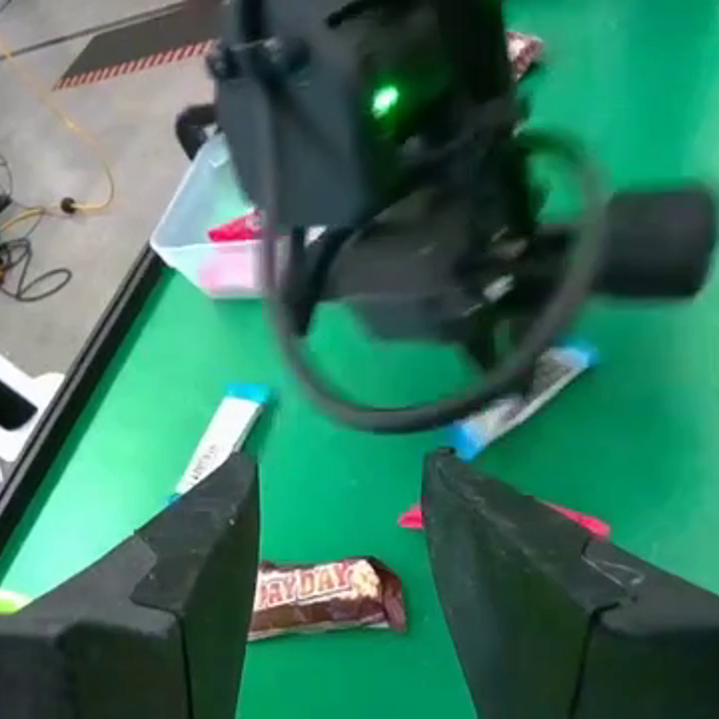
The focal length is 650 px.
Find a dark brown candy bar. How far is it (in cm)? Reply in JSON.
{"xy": [338, 596], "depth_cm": 30.5}
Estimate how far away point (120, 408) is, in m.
0.475
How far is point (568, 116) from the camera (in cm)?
44.4
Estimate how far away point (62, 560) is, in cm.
41.7
